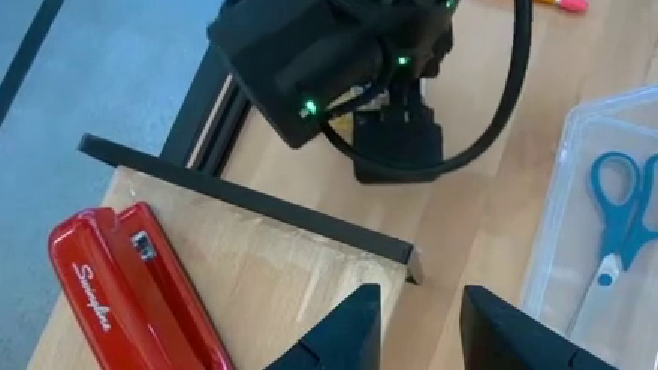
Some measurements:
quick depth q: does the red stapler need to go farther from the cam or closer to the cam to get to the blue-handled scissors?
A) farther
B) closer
A
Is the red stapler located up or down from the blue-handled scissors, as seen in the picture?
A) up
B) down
B
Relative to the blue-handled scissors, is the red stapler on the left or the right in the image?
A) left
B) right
A
